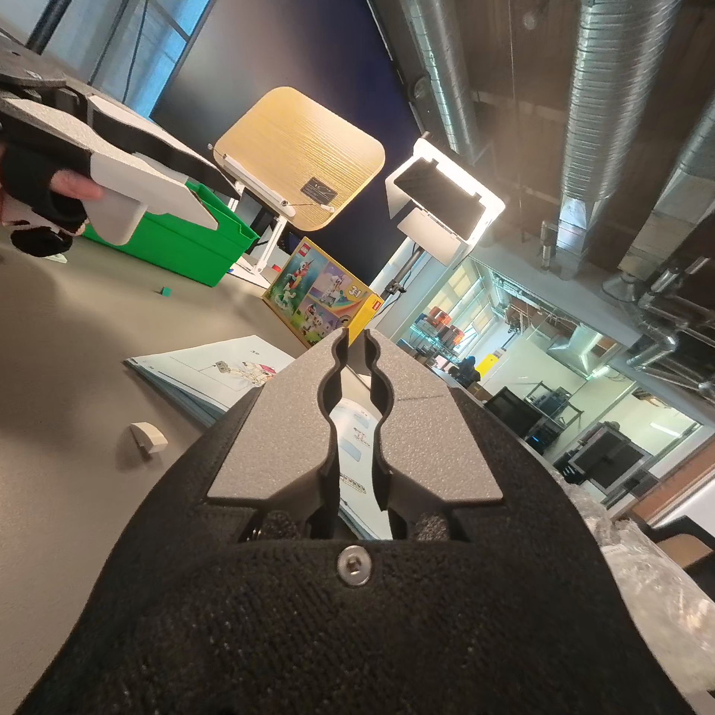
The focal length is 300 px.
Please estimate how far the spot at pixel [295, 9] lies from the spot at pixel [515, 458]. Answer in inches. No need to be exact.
They're about 72 in apart.
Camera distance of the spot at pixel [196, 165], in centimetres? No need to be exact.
Looks like 22 cm.
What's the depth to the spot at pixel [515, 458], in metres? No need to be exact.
0.07 m or so.
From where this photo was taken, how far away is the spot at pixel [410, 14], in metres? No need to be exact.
I'd say 2.30 m.
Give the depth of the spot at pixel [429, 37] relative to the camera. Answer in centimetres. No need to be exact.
Looks like 235 cm.
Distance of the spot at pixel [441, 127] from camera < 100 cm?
no
